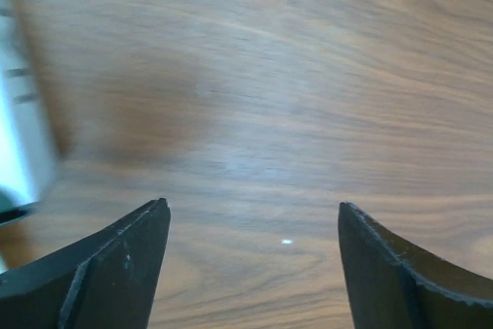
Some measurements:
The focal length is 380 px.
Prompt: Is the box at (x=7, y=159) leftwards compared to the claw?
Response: yep

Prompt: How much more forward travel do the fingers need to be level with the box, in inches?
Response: 0.2 inches

